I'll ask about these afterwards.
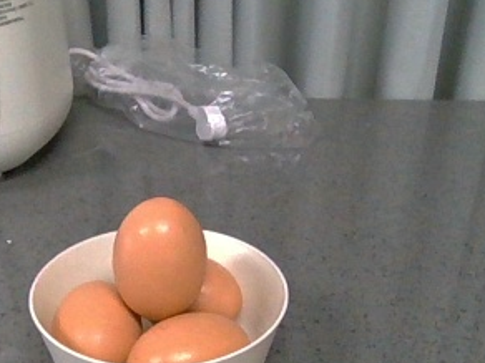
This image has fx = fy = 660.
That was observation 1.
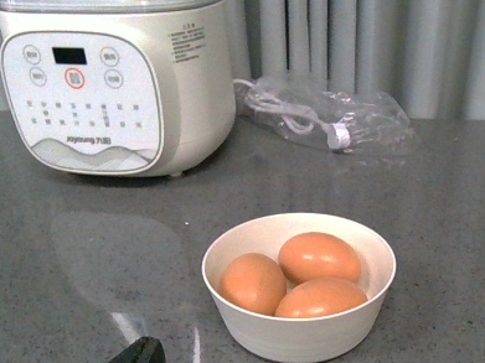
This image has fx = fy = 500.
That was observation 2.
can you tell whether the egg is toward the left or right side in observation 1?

Left.

